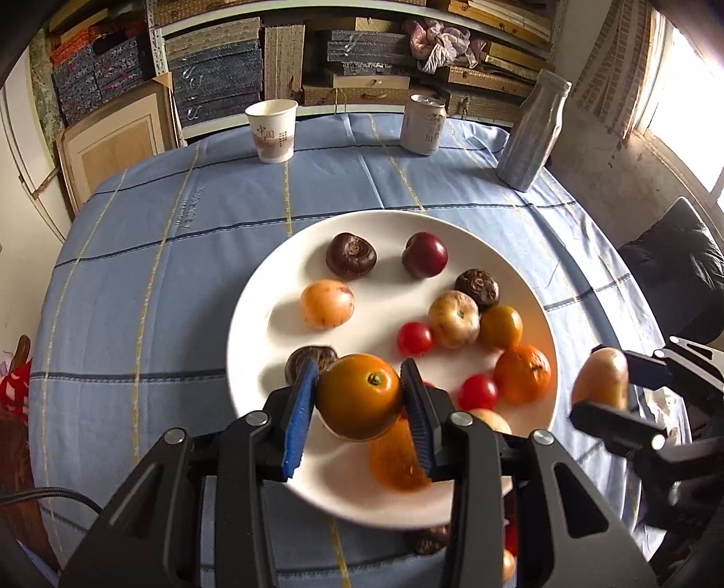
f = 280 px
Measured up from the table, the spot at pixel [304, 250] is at 2.8 cm.
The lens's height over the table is 20.5 cm.
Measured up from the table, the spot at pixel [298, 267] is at 2.1 cm.
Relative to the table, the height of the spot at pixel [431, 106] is 8.7 cm.
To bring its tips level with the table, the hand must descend 7.6 cm.
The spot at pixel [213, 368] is 0.0 cm above the table.
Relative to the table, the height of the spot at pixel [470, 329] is 3.4 cm.
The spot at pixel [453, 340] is 3.0 cm above the table.
